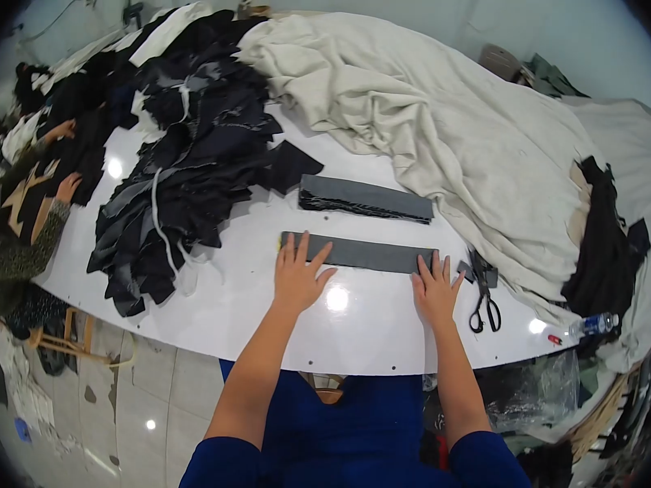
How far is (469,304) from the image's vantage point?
0.515 m

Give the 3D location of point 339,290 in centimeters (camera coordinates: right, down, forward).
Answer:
(2.9, 9.3, 49.3)

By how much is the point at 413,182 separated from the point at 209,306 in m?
0.555

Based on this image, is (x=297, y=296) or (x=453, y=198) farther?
(x=453, y=198)

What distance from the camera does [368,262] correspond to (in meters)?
0.528

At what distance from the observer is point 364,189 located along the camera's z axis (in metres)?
0.580

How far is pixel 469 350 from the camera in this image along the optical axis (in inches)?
18.94

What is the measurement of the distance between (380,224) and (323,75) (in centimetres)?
43.0

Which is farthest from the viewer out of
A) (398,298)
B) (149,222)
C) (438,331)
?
(398,298)

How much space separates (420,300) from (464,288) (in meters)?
0.144

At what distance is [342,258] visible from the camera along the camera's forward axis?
52.4cm

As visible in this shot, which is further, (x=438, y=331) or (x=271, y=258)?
(x=271, y=258)

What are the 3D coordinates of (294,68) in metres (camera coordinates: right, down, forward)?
(-0.090, -0.510, 0.593)

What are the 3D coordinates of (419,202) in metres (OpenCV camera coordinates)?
(0.229, -0.101, 0.578)

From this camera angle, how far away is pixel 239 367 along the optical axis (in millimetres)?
326

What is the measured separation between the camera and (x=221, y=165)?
40.8 centimetres

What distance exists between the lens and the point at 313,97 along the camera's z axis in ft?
1.866

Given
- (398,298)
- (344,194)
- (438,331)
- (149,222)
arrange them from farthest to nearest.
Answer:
(344,194), (398,298), (438,331), (149,222)

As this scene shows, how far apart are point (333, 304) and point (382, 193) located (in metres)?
0.288

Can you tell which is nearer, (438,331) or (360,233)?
(438,331)

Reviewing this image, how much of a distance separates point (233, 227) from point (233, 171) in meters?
0.156

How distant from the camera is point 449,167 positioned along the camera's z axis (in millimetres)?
547

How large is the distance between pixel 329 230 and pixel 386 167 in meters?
0.247
